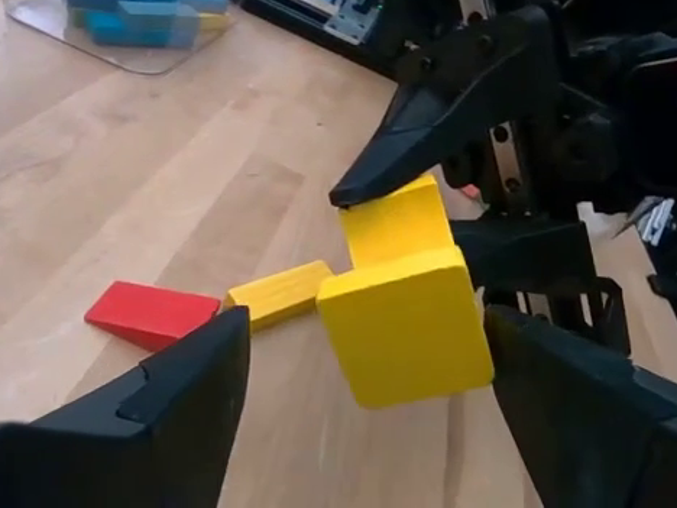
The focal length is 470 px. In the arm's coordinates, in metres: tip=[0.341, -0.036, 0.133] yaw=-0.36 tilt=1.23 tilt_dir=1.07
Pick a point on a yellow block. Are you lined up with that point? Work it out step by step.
Yellow block: pixel (397, 306)
Going straight down, the gripper lands at: (362, 334)
Offset right in the picture ≈ -0.002 m
Offset up in the picture ≈ -0.007 m, ignoring height (the point only appears above the landing spot because of the viewpoint)
Picture right, in the arm's axes = (cos(yaw), sin(yaw)) = (cos(-0.36), sin(-0.36)) = (0.936, -0.352)
Picture up, in the arm's axes = (-sin(yaw), cos(yaw)) = (0.352, 0.936)
Move = offset right × picture right + offset up × picture up = -0.002 × (0.936, -0.352) + (-0.007) × (0.352, 0.936) = (-0.004, -0.006) m
New position = tip + move = (0.341, -0.036) + (-0.004, -0.006) = (0.337, -0.042) m
Distance to move = √((-0.004)² + (-0.006)²) = 0.007 m
Lined up (within 0.02 m)? 0.007 < 0.02, so yes
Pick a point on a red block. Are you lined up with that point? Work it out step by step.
Red block: pixel (143, 313)
Going straight down, the gripper lands at: (362, 334)
Offset right in the picture ≈ -0.059 m
Offset up in the picture ≈ 0.088 m
Picture right, in the arm's axes = (cos(yaw), sin(yaw)) = (cos(-0.36), sin(-0.36)) = (0.936, -0.352)
Picture up, in the arm's axes = (-sin(yaw), cos(yaw)) = (0.352, 0.936)
Move = offset right × picture right + offset up × picture up = -0.059 × (0.936, -0.352) + 0.088 × (0.352, 0.936) = (-0.024, 0.103) m
New position = tip + move = (0.341, -0.036) + (-0.024, 0.103) = (0.317, 0.067) m
Distance to move = √((-0.024)² + 0.103²) = 0.106 m
Lined up (within 0.02 m)? 0.106 ≥ 0.02, so no
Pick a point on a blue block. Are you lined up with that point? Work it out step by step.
Blue block: pixel (110, 32)
Going straight down, the gripper lands at: (362, 334)
Offset right in the picture ≈ -0.171 m
Offset up in the picture ≈ 0.372 m
Picture right, in the arm's axes = (cos(yaw), sin(yaw)) = (cos(-0.36), sin(-0.36)) = (0.936, -0.352)
Picture up, in the arm's axes = (-sin(yaw), cos(yaw)) = (0.352, 0.936)
Move = offset right × picture right + offset up × picture up = -0.171 × (0.936, -0.352) + 0.372 × (0.352, 0.936) = (-0.029, 0.408) m
New position = tip + move = (0.341, -0.036) + (-0.029, 0.408) = (0.312, 0.372) m
Distance to move = √((-0.029)² + 0.408²) = 0.409 m
Lined up (within 0.02 m)? 0.409 ≥ 0.02, so no
